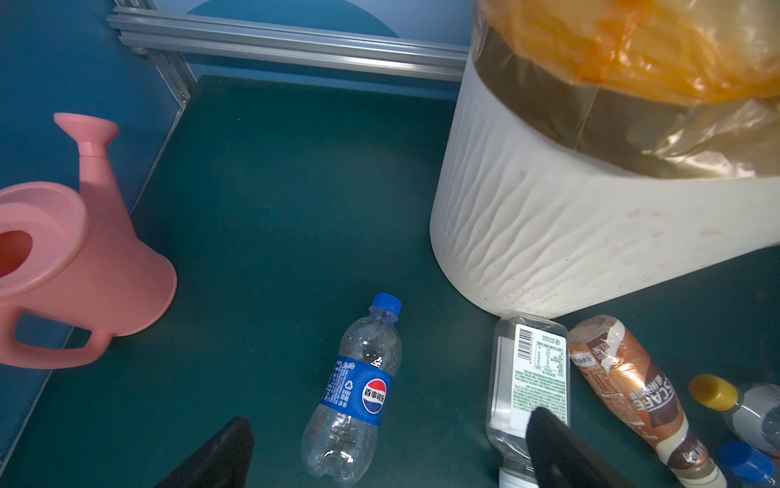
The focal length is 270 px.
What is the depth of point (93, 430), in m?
0.255
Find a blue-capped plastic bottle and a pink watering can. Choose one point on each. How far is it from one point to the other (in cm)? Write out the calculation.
Blue-capped plastic bottle: pixel (339, 436), depth: about 22.1 cm
Pink watering can: pixel (82, 275), depth: about 21.3 cm
Offset in the image plane: about 23.4 cm
Depth offset = 22.1 - 21.3 = 0.8 cm
Straight-line distance = sqrt(offset in the image plane^2 + depth offset^2) = sqrt(23.4^2 + 0.8^2) = 23.4 cm
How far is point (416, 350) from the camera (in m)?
0.304
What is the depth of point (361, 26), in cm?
37.7
